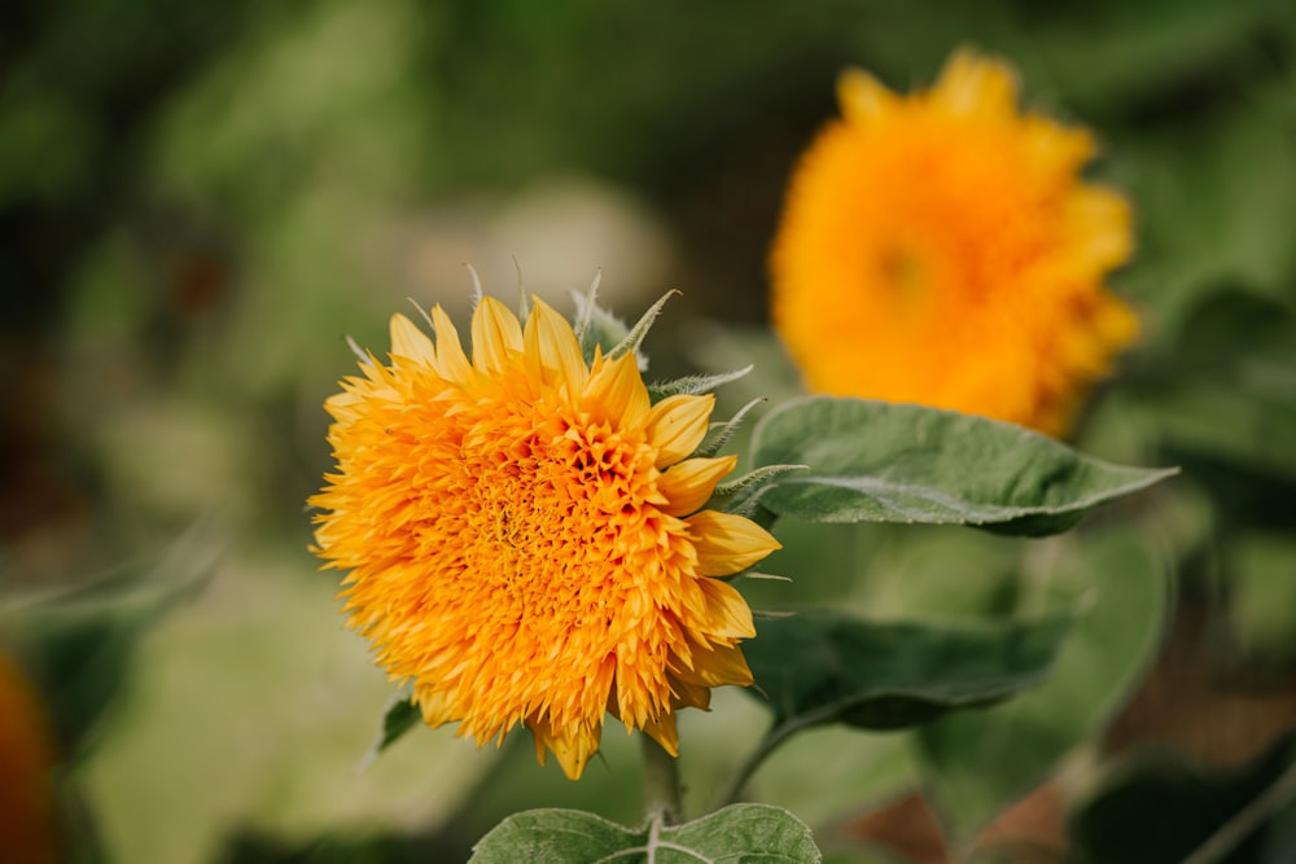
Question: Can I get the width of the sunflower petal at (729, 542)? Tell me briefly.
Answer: 0.015 metres

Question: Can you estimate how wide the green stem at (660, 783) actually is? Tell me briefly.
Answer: The green stem at (660, 783): about 0.009 metres.

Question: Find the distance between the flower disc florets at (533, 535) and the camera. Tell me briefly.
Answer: It's about 0.428 metres away.

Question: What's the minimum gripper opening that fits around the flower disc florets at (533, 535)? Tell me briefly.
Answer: My estimate is 0.114 metres.

